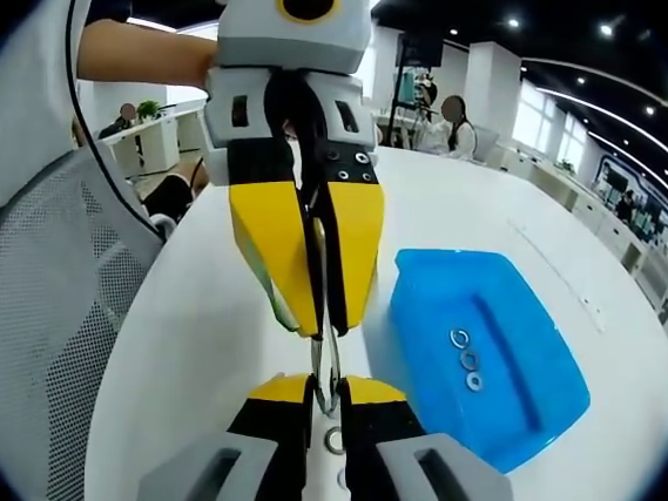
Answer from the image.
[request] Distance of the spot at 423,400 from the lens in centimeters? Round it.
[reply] 13 cm.
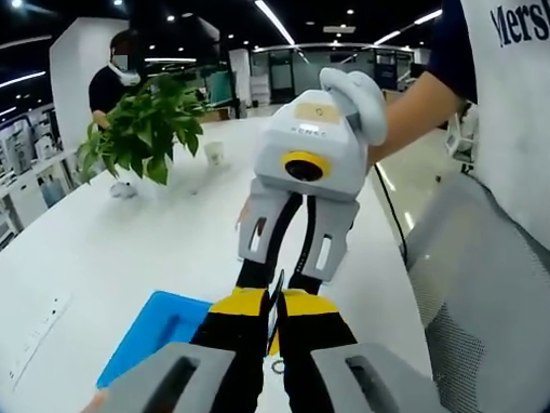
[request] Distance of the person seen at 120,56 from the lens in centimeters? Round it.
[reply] 94 cm.
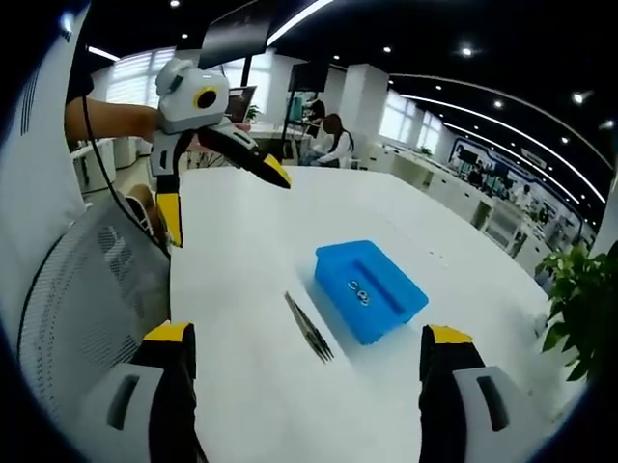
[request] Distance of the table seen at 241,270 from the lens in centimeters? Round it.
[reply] 33 cm.
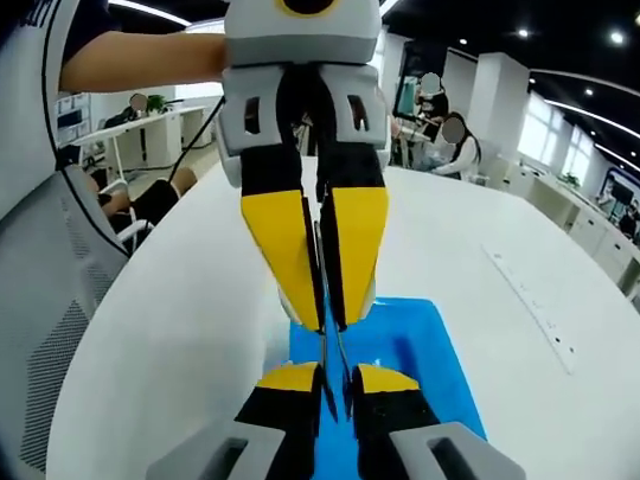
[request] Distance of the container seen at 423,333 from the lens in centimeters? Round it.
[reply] 20 cm.
